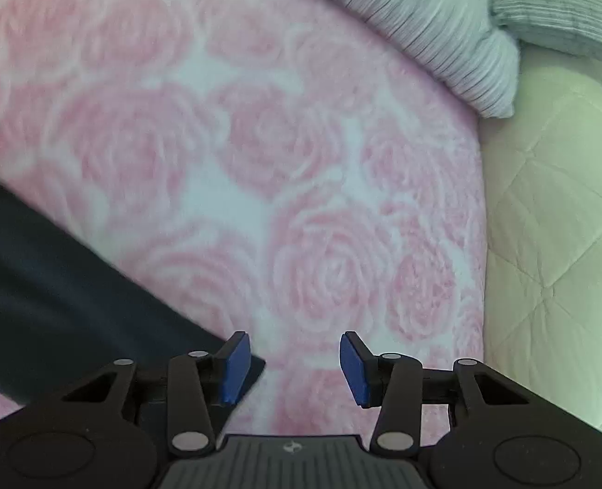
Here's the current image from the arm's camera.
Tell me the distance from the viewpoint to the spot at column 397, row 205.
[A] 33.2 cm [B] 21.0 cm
A
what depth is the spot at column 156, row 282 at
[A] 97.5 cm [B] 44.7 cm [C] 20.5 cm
C
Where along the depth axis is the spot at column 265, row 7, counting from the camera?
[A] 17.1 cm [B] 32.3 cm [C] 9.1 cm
B
